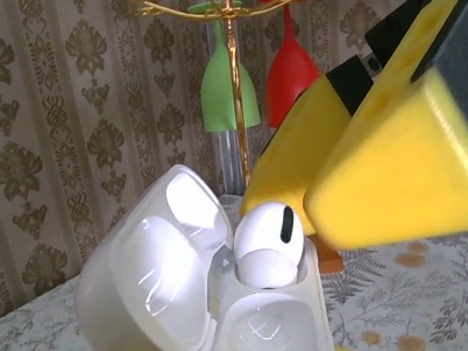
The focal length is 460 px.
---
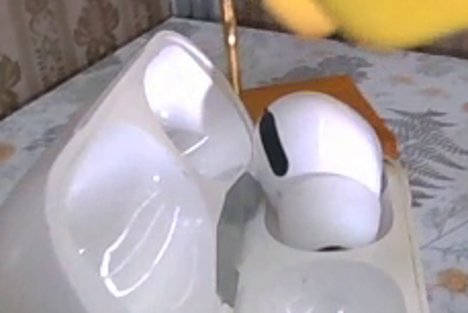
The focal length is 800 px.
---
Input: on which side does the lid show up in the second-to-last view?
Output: Left
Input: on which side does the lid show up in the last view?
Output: Left
